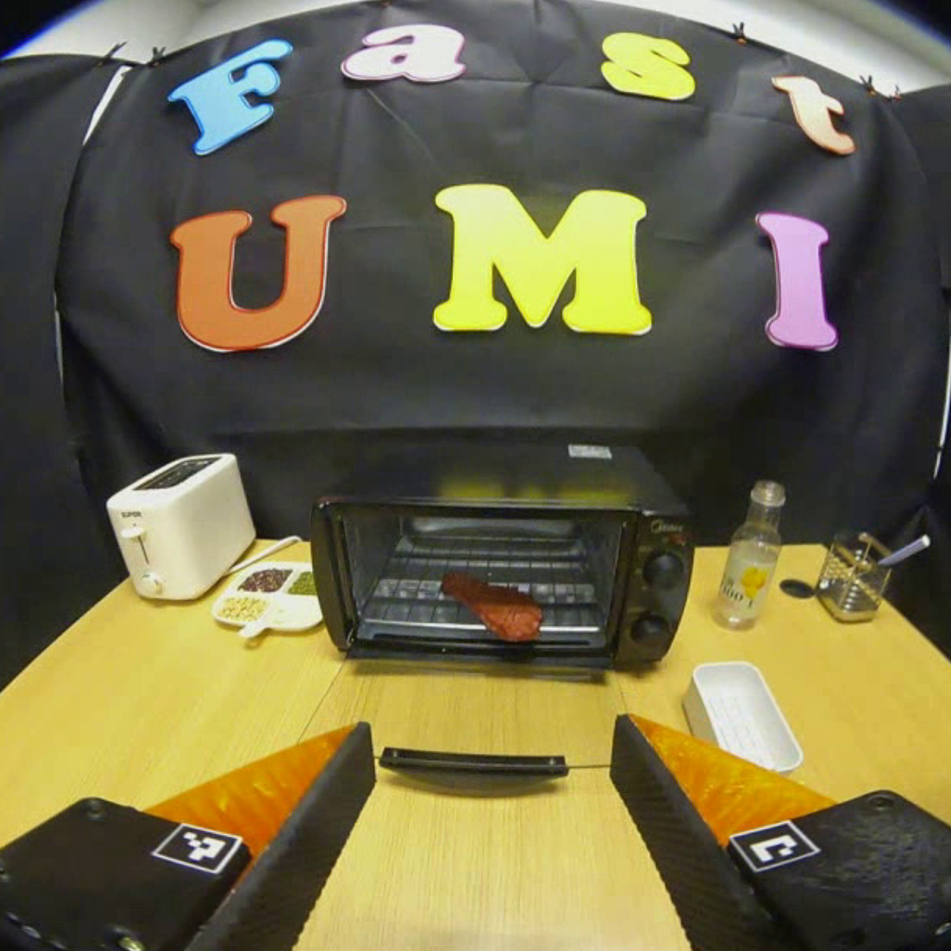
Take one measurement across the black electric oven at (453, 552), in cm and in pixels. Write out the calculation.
Actual size ≈ 32.7 cm
Edge pixels: (312, 550), (690, 557)
Size in pixels = √((690 − 312)² + (557 − 550)²) = 378 px
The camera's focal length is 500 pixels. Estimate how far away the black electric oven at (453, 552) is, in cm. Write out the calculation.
Distance = focal length × actual size / size in pixels = 500 × 32.7 / 378 = 43.3 cm
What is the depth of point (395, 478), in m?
0.482
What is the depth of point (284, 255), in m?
0.626
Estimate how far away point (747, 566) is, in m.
0.484
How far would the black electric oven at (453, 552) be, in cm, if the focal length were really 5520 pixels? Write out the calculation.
Distance = focal length × actual size / size in pixels = 5520 × 32.7 / 378 = 477.5 cm
